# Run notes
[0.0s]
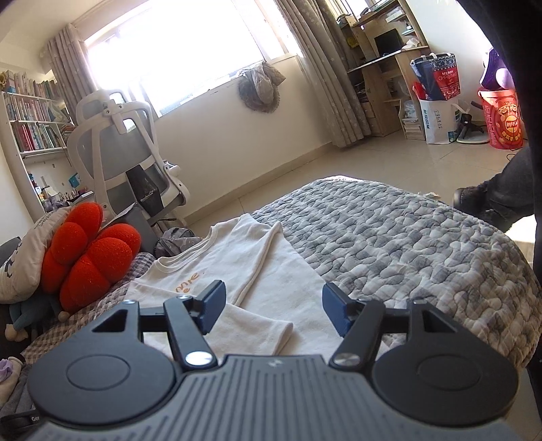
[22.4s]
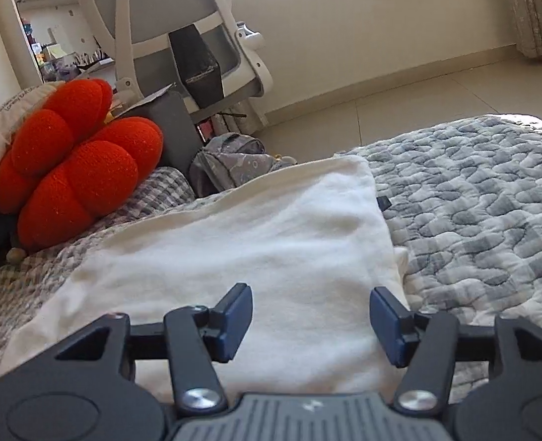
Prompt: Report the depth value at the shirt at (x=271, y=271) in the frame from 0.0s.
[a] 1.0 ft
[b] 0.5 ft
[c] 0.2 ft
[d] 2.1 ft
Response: a

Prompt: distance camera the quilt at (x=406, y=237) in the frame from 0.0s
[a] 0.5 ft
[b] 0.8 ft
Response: b

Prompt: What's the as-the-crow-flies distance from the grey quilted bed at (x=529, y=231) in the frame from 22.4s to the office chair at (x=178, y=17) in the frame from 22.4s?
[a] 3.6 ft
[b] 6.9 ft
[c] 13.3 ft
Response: a

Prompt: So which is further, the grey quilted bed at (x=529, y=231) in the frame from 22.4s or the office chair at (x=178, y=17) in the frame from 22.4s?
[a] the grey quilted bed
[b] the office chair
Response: b

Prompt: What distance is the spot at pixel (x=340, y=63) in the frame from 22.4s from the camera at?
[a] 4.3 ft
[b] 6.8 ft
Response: b

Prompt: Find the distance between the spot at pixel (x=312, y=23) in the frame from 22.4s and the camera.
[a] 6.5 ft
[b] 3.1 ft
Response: a

